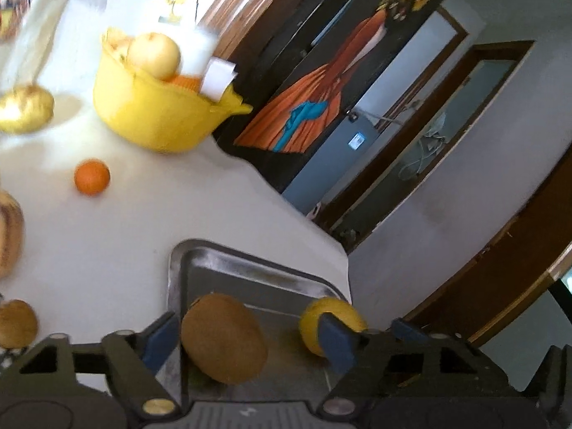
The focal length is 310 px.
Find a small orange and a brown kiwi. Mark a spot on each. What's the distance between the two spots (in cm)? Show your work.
Small orange: at (91, 176), depth: about 23.2 cm
Brown kiwi: at (221, 334), depth: about 18.2 cm
Difference across the image: about 16.3 cm
Depth difference = 23.2 - 18.2 = 5.0 cm
Distance = sqrt(difference across the image^2 + depth difference^2) = sqrt(16.3^2 + 5.0^2) = 17.0 cm
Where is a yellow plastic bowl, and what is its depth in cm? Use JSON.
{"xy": [159, 116], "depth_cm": 29.7}
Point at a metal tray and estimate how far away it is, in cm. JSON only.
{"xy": [277, 293], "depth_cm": 30.3}
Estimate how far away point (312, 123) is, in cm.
108.4
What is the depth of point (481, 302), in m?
0.649
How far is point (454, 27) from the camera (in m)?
1.505
